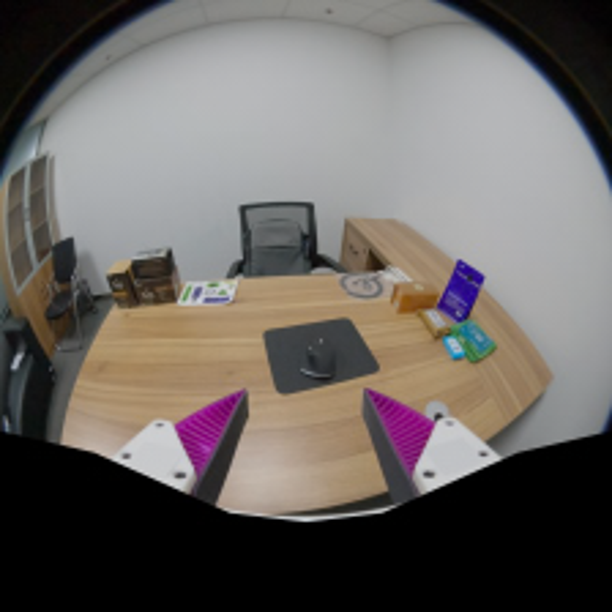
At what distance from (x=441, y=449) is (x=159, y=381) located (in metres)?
0.583

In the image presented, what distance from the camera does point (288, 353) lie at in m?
0.580

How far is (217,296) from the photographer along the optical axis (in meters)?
0.753

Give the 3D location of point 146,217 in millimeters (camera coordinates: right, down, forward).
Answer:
(-1323, -726, 1546)

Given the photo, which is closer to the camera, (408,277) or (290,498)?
(290,498)

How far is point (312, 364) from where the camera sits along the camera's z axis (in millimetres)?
542

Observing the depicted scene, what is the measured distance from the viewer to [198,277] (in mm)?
1975

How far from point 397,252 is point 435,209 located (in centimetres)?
50.7

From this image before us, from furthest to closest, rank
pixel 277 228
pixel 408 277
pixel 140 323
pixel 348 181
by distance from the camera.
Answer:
pixel 348 181, pixel 277 228, pixel 408 277, pixel 140 323

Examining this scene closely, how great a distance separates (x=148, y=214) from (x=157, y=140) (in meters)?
0.634

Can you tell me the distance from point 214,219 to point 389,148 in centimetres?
155.5

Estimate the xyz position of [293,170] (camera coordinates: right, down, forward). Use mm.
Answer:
(-95, -1017, 1610)

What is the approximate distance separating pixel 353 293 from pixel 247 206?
80.5cm

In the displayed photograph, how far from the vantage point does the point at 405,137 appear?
1.353 meters

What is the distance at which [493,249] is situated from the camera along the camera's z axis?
0.875 metres

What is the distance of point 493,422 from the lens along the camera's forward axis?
1.313 ft

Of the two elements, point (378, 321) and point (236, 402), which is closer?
point (236, 402)

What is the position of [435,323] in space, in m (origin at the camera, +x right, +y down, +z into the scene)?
(0.397, 0.057, 0.658)

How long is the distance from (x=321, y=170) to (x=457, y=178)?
103.1 centimetres

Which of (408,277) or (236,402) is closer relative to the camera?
(236,402)

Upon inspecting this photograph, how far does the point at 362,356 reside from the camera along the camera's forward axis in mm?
583

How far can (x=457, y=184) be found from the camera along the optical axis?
1.018 m

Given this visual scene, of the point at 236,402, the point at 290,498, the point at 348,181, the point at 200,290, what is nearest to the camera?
the point at 236,402
